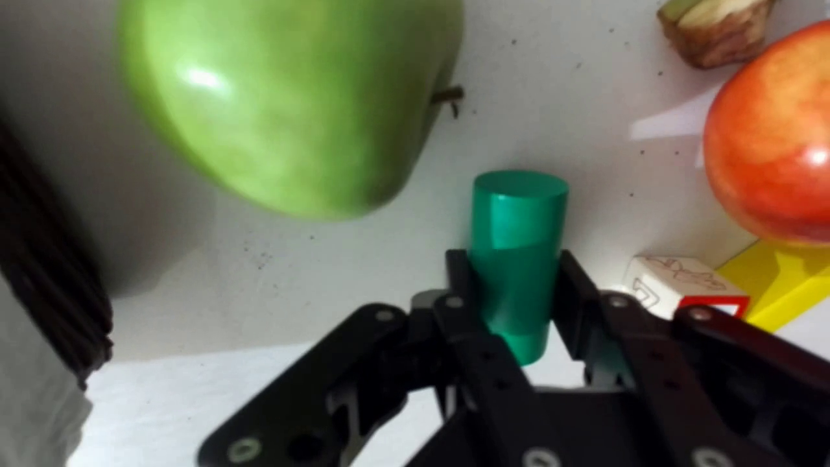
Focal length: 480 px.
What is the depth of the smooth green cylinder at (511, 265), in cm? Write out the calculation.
True size ≈ 2.7 cm
Endpoints: (469, 259), (556, 272)
Size in the image = √((556 − 469)² + (272 − 259)²) = 88 px
Distance from the camera = focal length × true size / size in the image = 480 × 2.7 / 88 = 14.7 cm
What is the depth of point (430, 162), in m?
0.162
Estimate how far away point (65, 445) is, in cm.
10.9
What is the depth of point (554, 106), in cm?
16.1
